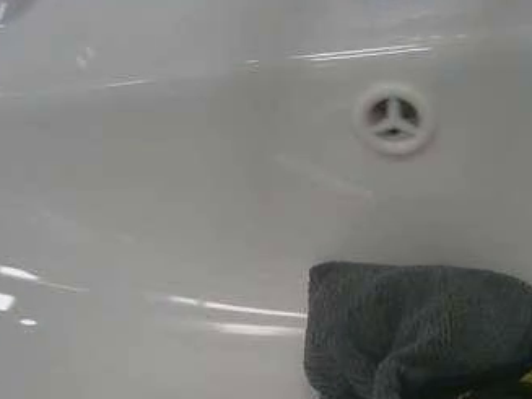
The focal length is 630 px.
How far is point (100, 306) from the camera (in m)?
0.282
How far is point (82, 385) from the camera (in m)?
0.279
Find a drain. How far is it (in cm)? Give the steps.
Pixel: (392, 121)
Endpoints: (366, 92), (421, 147)
Span in pixels = sqrt((421 - 366)**2 + (147 - 92)**2) = 78 px
Real span ~ 2.6 cm
Depth = focal length * real span / span in pixels = 630 * 2.6 / 78 = 21.0 cm
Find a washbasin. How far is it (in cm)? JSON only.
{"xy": [100, 183], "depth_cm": 25.6}
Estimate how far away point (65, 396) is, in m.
0.279
